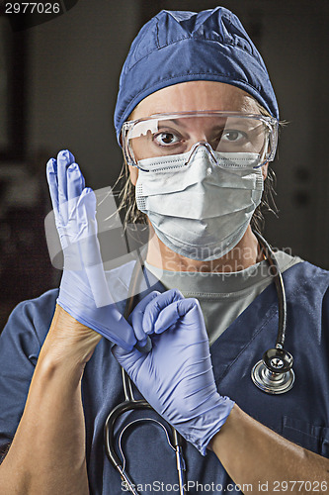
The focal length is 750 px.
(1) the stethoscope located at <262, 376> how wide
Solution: About 19 centimeters
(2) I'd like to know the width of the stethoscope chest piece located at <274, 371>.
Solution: About 4 centimeters
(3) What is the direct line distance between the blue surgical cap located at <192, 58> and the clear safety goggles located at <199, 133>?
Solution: About 8 centimeters
